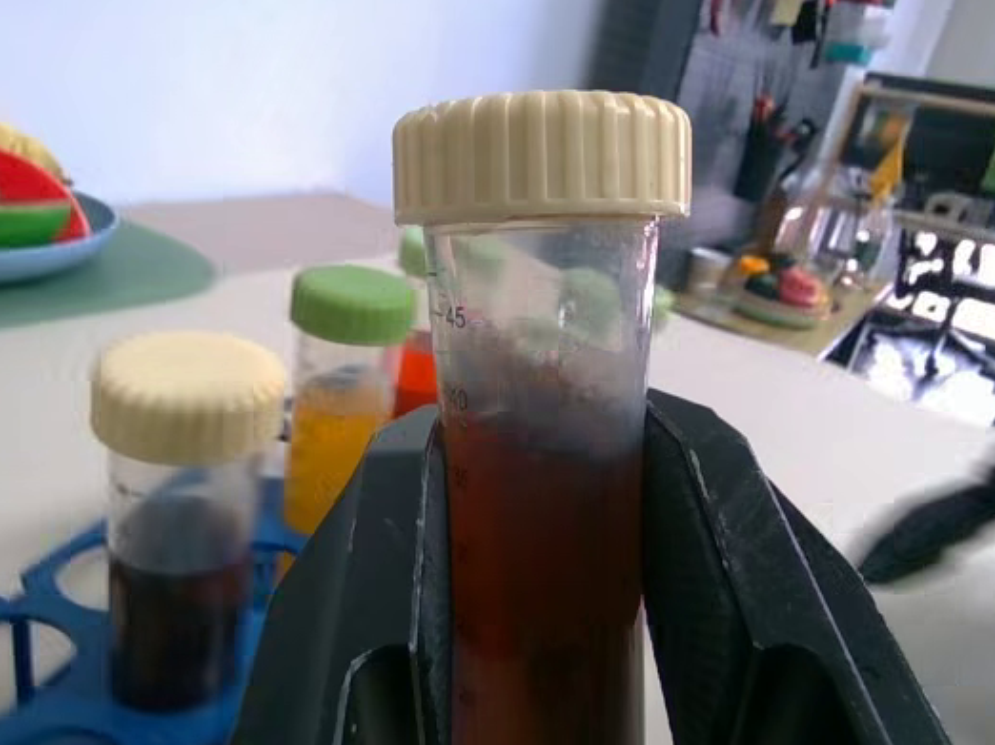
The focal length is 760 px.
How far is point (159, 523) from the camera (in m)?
0.141
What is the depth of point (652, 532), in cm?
8.3
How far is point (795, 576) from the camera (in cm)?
6.2
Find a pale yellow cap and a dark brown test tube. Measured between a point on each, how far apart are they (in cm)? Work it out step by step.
Pale yellow cap: pixel (542, 153), depth ≈ 7.2 cm
Dark brown test tube: pixel (544, 618), depth ≈ 8.3 cm
Difference across the image ≈ 4.9 cm
Depth difference = 8.3 - 7.2 = 1.1 cm
Straight-line distance = √(difference across the image² + depth difference²) = √(4.9² + 1.1²) = 5.0 cm
